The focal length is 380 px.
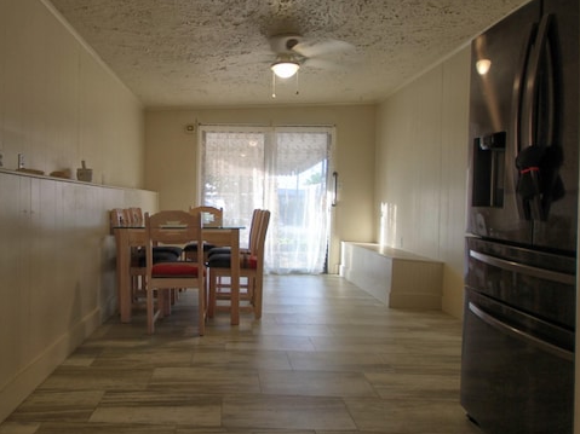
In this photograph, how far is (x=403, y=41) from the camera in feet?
10.7

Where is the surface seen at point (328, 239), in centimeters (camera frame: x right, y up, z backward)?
(55, -33, -558)

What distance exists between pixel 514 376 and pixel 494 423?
0.83ft

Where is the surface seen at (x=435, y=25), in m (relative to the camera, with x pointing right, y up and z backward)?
(1.10, 1.45, -2.98)

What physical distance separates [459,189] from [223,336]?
2.29m

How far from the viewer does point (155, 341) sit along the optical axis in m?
2.62

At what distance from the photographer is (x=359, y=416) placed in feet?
5.83

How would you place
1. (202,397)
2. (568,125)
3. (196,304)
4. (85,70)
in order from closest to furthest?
1. (568,125)
2. (202,397)
3. (85,70)
4. (196,304)

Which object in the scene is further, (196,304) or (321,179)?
(321,179)

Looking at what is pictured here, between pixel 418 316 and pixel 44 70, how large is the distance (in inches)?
136

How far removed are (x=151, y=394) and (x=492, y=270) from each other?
166 centimetres

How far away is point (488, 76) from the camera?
1.61 m

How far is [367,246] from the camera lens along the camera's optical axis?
5.00 m

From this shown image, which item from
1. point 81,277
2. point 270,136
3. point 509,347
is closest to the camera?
point 509,347

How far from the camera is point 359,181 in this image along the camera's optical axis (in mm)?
5559

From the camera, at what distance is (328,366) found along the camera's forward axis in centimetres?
232

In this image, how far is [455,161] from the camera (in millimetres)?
3424

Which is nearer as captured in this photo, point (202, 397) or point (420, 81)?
point (202, 397)

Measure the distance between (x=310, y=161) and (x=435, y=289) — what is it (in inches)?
101

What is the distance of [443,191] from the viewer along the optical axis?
363 centimetres

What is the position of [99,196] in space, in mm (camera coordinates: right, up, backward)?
(-1473, 159, -2884)

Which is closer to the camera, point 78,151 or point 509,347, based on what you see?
point 509,347

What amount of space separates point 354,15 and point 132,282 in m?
2.79
